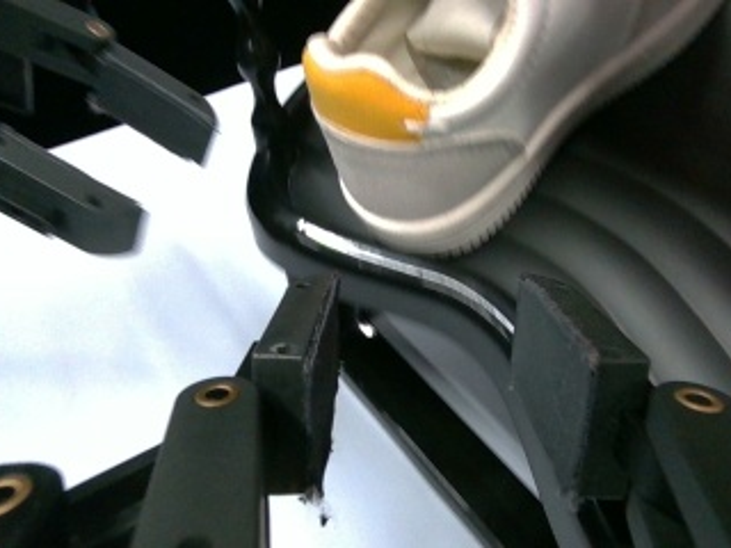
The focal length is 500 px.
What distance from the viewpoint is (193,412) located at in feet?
0.212

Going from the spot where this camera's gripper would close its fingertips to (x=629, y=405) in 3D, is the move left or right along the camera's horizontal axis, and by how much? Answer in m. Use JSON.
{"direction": "right", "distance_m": 0.025}

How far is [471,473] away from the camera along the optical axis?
0.690 ft

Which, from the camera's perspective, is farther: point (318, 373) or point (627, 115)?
point (627, 115)

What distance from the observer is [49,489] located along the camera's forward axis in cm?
5.5

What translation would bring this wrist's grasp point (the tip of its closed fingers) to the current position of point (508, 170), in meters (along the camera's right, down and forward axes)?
(0.030, -0.037, 0.031)

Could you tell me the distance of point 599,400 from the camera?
69mm

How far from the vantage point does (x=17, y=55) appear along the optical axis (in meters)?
0.169

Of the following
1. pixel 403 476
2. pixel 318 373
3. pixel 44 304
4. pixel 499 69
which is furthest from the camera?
pixel 44 304

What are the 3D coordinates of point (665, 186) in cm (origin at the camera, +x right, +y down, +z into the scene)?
(9.2, -2.7, 14.9)

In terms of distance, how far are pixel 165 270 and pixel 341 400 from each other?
5.90 inches

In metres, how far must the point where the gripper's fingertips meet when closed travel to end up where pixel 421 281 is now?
0.046

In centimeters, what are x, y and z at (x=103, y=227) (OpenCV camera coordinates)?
(-7.2, -1.3, 13.8)

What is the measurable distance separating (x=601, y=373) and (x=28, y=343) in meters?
0.317

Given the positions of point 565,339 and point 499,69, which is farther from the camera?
point 499,69

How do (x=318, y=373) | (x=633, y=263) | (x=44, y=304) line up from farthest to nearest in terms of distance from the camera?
(x=44, y=304) → (x=633, y=263) → (x=318, y=373)

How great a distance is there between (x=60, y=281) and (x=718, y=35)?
0.358 metres

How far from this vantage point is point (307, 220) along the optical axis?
0.180 m

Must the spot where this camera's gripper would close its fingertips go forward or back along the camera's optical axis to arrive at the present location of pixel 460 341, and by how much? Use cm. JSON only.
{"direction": "forward", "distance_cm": 4.2}

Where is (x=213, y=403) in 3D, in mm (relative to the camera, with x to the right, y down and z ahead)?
(-20, 17, 67)

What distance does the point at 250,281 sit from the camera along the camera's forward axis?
30.9 centimetres

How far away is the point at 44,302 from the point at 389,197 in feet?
0.869

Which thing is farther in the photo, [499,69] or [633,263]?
[633,263]

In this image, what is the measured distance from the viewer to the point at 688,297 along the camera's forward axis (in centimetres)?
13.6

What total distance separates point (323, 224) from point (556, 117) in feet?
0.275

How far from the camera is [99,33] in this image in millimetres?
161

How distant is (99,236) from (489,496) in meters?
0.175
